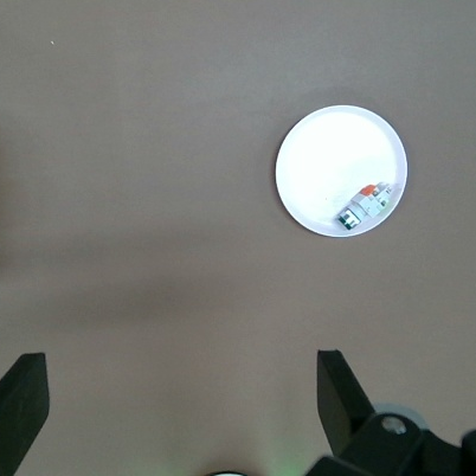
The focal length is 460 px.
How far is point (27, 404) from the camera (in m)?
0.133
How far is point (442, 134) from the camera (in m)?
0.653
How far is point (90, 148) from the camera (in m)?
0.655
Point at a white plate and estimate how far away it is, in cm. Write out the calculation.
Position in the image: (342, 149)
Endpoints: (341, 105), (341, 236)
Apparent span = 236 − 105 = 131 px
Real span ≈ 18.4 cm
Depth = focal length × real span / apparent span = 460 × 18.4 / 131 = 64.6 cm
